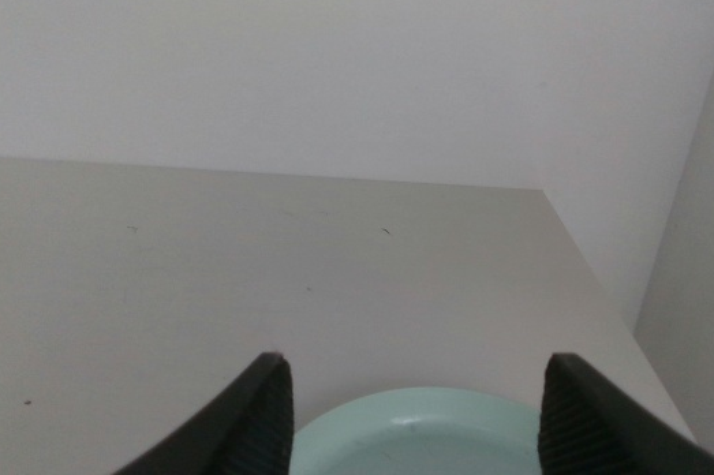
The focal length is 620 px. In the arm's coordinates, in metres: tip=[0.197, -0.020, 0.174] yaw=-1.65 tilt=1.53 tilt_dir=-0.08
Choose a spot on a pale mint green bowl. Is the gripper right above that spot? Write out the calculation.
Pale mint green bowl: pixel (411, 432)
Where the gripper would land: below the picture
Offset right in the picture ≈ 0.011 m
Offset up in the picture ≈ 0.165 m
Picture right, in the arm's axes = (cos(yaw), sin(yaw)) = (cos(-1.65), sin(-1.65)) = (-0.079, -0.997)
Picture up, in the arm's axes = (-sin(yaw), cos(yaw)) = (0.997, -0.079)
Move = offset right × picture right + offset up × picture up = 0.011 × (-0.079, -0.997) + 0.165 × (0.997, -0.079) = (0.164, -0.024) m
Goal = tip + move = (0.197, -0.020) + (0.164, -0.024) = (0.361, -0.044) m
Length of the move = √(0.164² + (-0.024)²) = 0.166 m
Lined up (within 0.02 m)? 0.166 ≥ 0.02, so no
